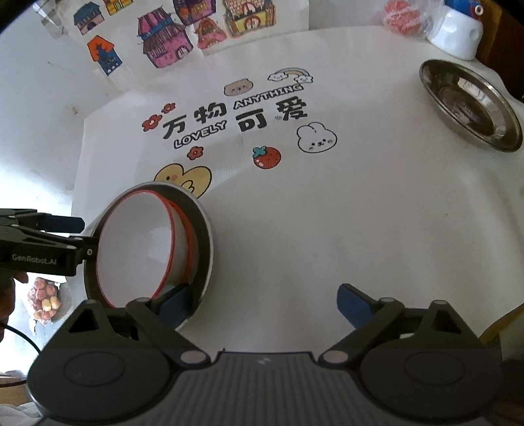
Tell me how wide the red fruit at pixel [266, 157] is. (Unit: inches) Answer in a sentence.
In reality, the red fruit at pixel [266, 157] is 1.1 in wide.
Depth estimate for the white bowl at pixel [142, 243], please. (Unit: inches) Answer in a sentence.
The distance from the camera to the white bowl at pixel [142, 243] is 5.9 in.
